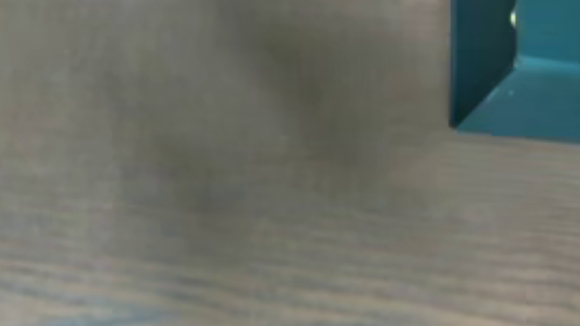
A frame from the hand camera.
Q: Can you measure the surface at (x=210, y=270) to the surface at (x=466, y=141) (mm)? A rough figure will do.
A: 154 millimetres.
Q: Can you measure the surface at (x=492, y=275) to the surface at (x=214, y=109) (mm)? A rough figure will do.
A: 167 millimetres.
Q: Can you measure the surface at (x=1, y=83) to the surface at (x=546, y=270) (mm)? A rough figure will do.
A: 299 millimetres.
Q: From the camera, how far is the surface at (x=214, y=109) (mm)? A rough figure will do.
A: 369 millimetres.
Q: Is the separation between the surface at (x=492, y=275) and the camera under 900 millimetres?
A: Yep.
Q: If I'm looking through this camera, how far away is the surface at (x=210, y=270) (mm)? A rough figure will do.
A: 343 millimetres.
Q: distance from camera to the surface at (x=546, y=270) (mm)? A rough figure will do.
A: 366 millimetres.
